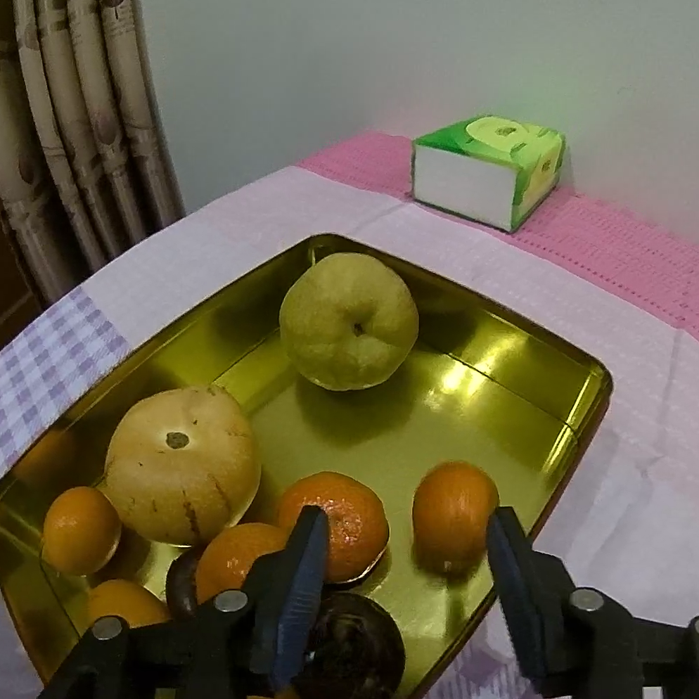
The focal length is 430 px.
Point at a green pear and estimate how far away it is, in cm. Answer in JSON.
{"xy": [348, 315], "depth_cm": 17.9}
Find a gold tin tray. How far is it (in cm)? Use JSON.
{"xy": [489, 391], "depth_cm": 21.7}
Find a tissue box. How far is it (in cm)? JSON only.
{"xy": [481, 169], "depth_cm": 28.9}
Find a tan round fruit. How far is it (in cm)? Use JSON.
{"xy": [181, 461], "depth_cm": 13.7}
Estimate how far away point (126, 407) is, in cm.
17.5
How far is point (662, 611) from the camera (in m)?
0.15
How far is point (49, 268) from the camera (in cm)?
70.0
